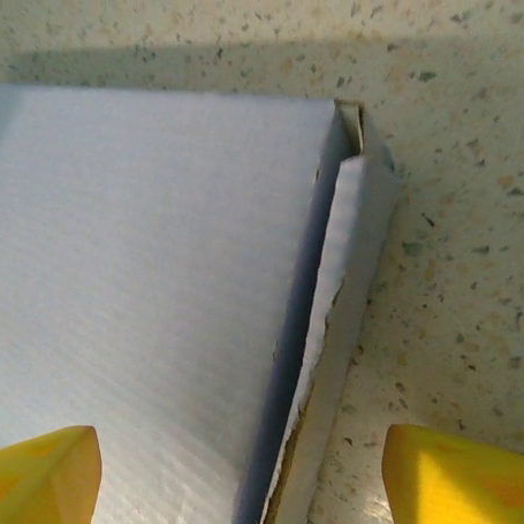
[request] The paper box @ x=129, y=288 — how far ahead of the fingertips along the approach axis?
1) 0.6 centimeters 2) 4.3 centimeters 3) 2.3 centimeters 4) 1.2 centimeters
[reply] 2) 4.3 centimeters
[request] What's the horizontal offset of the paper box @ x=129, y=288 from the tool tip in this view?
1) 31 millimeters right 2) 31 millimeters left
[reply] 2) 31 millimeters left
